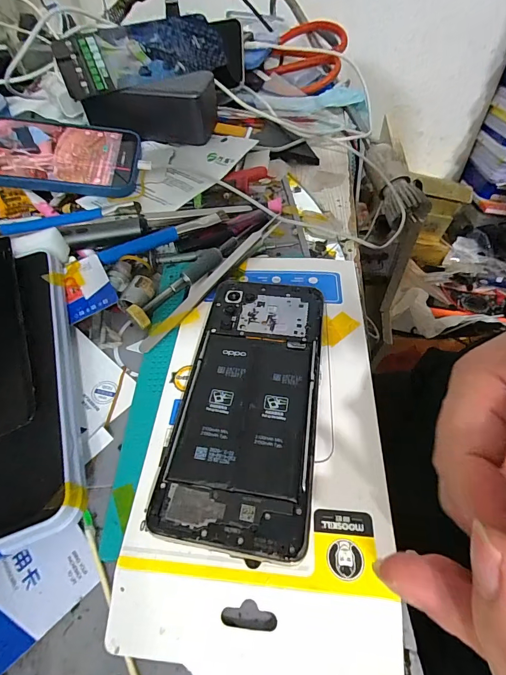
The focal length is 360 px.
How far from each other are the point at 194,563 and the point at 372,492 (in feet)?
0.284

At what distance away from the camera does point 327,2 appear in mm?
839

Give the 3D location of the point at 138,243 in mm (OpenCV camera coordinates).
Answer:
(-88, -73, 271)

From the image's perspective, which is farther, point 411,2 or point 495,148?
point 495,148

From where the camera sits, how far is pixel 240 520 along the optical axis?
159 millimetres

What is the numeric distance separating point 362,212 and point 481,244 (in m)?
0.479

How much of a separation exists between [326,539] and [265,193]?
0.942 ft

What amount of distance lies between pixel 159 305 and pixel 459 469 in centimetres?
19.5

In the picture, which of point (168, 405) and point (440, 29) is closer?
point (168, 405)

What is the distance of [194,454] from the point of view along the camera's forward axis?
17.7 centimetres

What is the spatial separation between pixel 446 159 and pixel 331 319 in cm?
97.0

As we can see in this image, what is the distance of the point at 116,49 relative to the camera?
0.336 m

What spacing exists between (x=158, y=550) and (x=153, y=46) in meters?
0.427

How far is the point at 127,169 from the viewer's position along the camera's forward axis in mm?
325

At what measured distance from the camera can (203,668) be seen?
0.458 feet

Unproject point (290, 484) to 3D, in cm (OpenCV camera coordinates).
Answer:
(1.7, 6.8, 16.8)

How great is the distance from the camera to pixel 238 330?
0.224m

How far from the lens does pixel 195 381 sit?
8.01 inches

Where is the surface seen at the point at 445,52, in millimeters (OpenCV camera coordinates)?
(422, -628, 794)

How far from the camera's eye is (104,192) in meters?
0.315

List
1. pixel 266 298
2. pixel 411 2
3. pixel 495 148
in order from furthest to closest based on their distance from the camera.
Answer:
pixel 495 148
pixel 411 2
pixel 266 298

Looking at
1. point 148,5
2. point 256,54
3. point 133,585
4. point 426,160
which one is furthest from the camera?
point 426,160

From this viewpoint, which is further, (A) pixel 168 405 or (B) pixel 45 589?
(A) pixel 168 405
